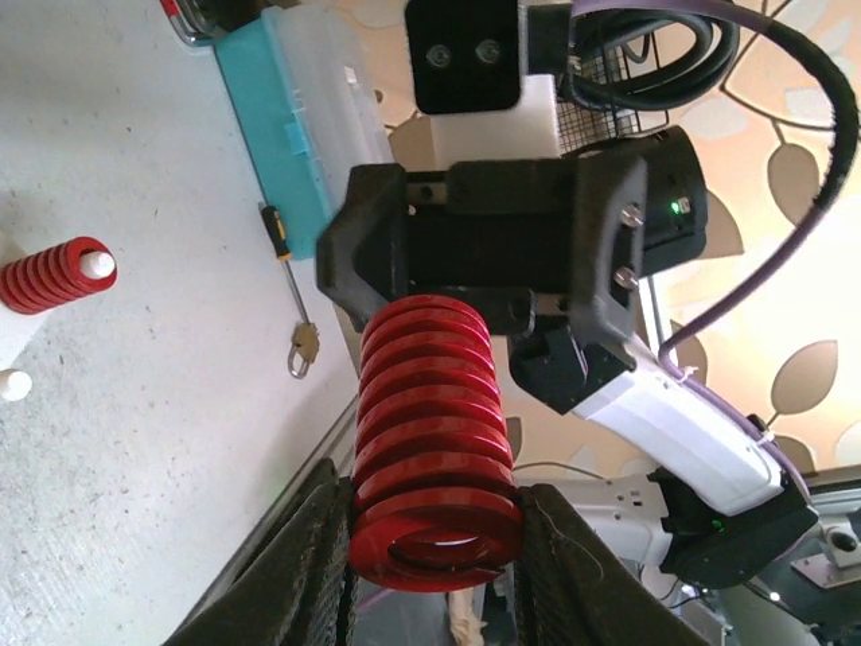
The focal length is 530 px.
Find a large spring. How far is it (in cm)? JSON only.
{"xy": [437, 521], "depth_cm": 8.1}
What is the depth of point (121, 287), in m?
0.374
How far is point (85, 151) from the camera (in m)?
0.368
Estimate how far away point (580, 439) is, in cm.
75.9
